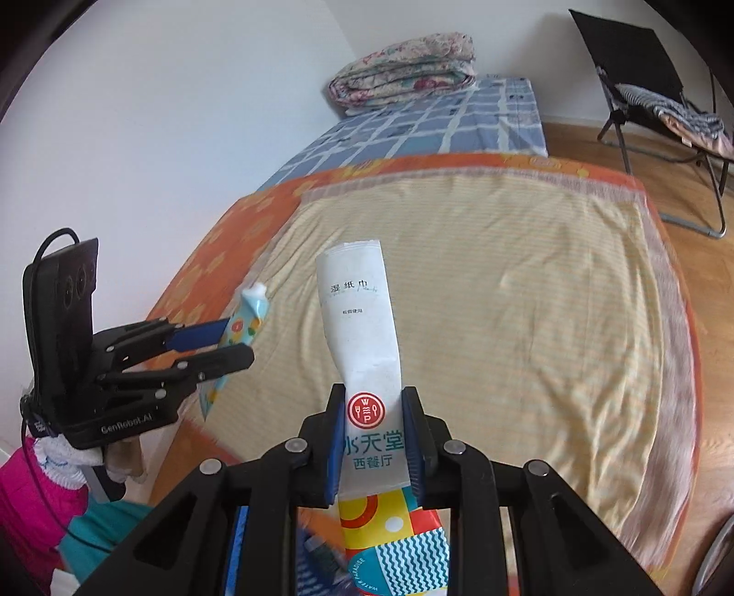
<question>What's the camera depth reading for the wet-wipe packet at pixel [363, 330] in cm? Roughly is fine.</question>
<answer>13</answer>
<question>Give the depth of the spot at pixel [151, 296] relative to the camera. (Unit: cm) Roughly is fine.</question>
<answer>72</answer>
<question>How far are the wet-wipe packet at pixel [363, 330] and the spot at pixel [223, 290] from each other in cm? Roughly is fine.</question>
<answer>49</answer>
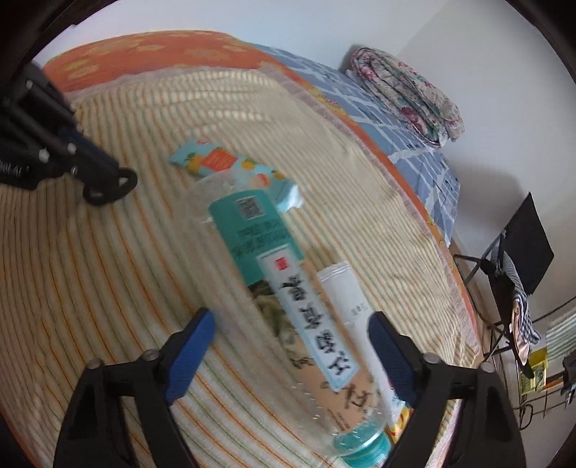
<question>What's the camera depth reading for the folded quilt at pixel [406, 94] in cm? Roughly is fine.</question>
<answer>84</answer>
<question>Give the depth of the spot at pixel [203, 254] relative to the camera. (Unit: cm) Roughly is fine.</question>
<answer>13</answer>
<question>How far are the white tube at pixel [345, 292] and the spot at pixel [272, 358] from each other in cm? Roughly is fine.</question>
<answer>7</answer>
